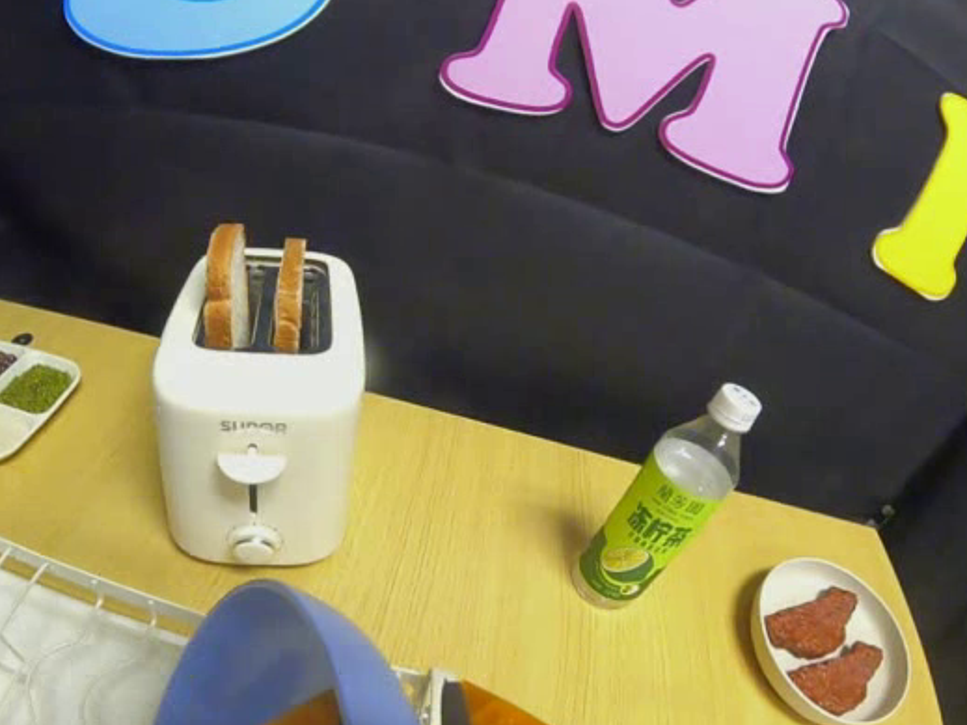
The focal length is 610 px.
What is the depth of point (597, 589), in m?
0.421
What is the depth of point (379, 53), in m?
0.395
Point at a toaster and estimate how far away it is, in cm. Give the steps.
Location: (254, 405)
Opposite edges: (155, 405), (358, 405)
Size in pixels = 358 - 155 = 203 px
Physical size ≈ 10.7 cm
Distance = focal length × physical size / size in pixels = 610 × 10.7 / 203 = 32.2 cm
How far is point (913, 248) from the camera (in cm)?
46.9
